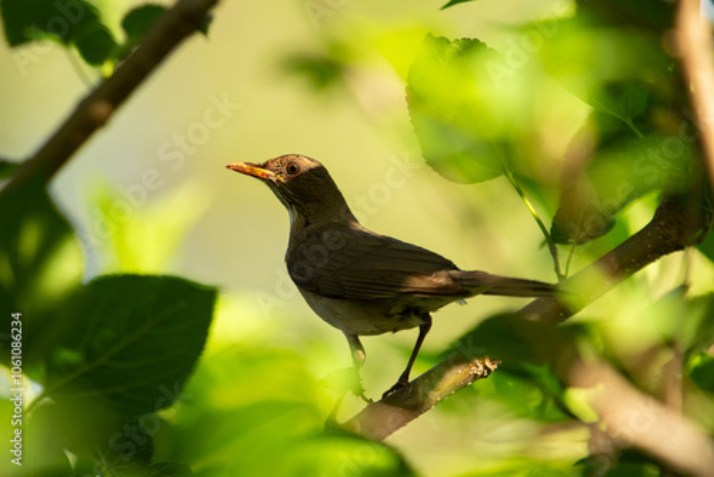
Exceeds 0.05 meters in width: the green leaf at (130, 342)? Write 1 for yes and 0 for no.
1
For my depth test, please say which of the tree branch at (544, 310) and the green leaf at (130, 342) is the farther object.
the tree branch
